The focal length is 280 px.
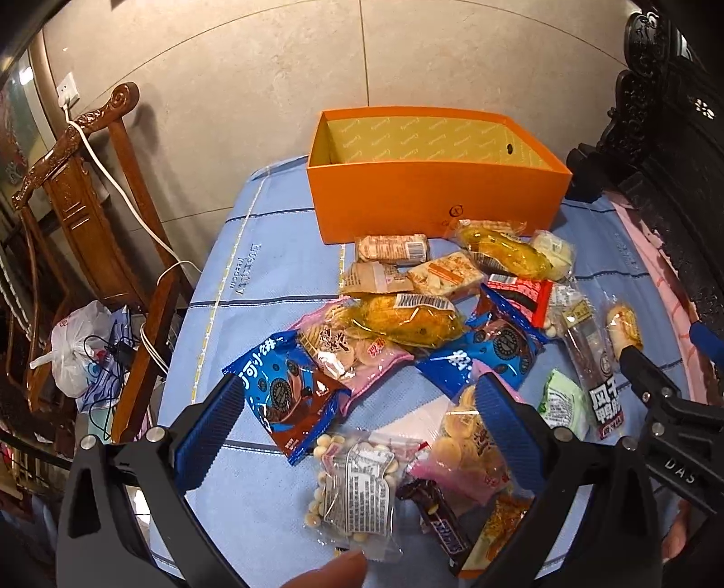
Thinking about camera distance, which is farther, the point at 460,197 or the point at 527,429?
the point at 460,197

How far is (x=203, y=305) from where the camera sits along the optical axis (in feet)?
1.028

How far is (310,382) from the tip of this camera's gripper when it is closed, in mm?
92

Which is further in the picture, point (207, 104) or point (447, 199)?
point (207, 104)

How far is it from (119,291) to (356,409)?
710 mm

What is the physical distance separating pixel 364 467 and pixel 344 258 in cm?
23.9

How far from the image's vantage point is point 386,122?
0.400m

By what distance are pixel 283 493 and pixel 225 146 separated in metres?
0.556

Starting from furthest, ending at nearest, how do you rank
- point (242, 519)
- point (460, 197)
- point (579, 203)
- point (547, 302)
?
point (579, 203) → point (460, 197) → point (547, 302) → point (242, 519)

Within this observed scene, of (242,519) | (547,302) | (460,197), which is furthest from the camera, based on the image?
(460,197)

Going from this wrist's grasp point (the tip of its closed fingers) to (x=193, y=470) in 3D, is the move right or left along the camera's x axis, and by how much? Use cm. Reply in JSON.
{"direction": "left", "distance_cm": 5.0}

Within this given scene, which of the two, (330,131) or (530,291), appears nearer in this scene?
(530,291)

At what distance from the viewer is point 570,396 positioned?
0.203 metres

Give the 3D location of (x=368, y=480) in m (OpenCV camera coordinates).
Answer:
(0.007, 0.127, 0.164)

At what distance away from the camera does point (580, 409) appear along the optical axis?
0.626 ft

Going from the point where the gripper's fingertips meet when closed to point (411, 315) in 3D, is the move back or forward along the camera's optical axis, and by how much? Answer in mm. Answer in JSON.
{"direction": "forward", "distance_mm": 89}

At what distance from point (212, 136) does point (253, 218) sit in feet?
0.706

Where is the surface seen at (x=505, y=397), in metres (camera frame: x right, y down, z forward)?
(0.051, 0.035, 0.083)

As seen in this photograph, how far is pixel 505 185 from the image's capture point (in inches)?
10.72

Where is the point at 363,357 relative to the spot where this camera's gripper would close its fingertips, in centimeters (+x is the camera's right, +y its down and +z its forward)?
(0.4, 1.7, 10.8)

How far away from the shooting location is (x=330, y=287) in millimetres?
314

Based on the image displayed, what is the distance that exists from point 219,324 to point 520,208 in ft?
1.302

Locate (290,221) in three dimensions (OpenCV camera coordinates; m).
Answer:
(-0.100, -0.112, 0.387)

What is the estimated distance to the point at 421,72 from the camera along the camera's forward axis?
1.078ft

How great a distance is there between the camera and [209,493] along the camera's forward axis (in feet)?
0.621

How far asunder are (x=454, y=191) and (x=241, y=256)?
0.286m

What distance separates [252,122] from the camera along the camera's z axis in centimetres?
40.1
